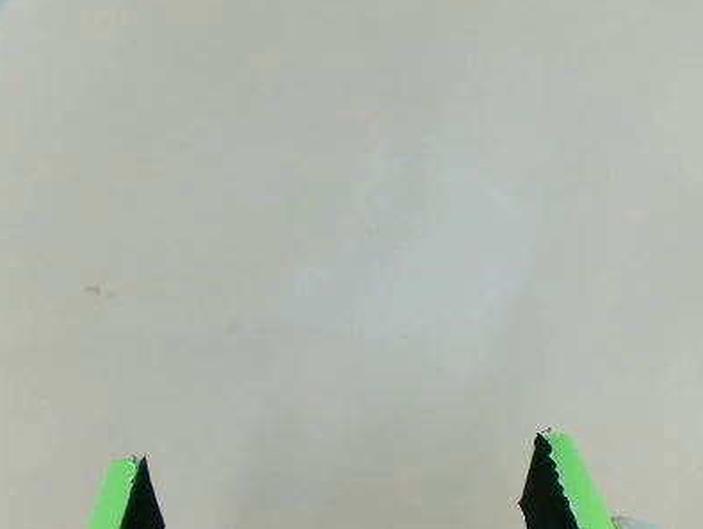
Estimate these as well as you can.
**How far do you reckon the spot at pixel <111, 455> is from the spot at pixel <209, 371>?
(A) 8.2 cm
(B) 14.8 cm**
(A)

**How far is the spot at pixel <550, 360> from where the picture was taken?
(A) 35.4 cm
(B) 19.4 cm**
(A)

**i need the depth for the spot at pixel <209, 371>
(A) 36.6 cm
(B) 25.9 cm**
(A)

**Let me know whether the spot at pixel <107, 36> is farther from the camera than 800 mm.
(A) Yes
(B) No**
(B)

